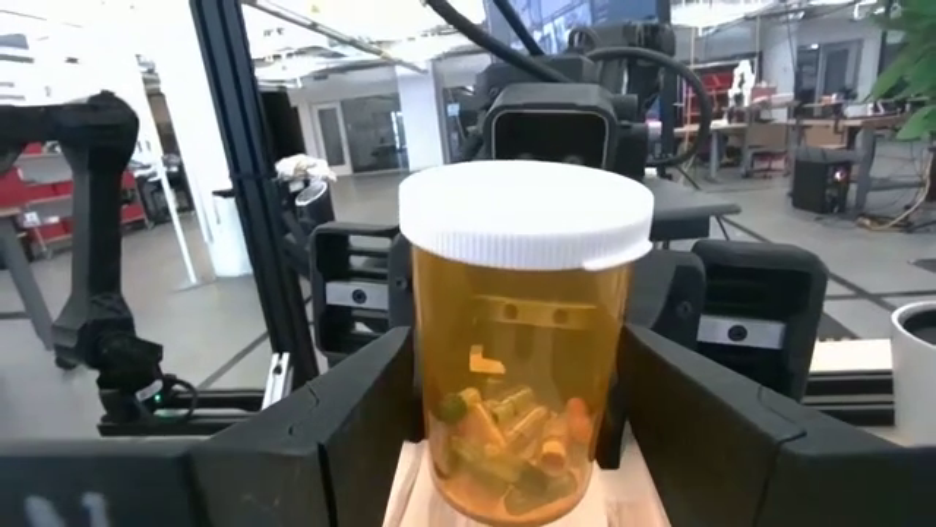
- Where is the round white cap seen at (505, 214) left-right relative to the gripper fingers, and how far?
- left 0.5cm
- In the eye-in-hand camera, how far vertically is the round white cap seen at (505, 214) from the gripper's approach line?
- up 3.6cm
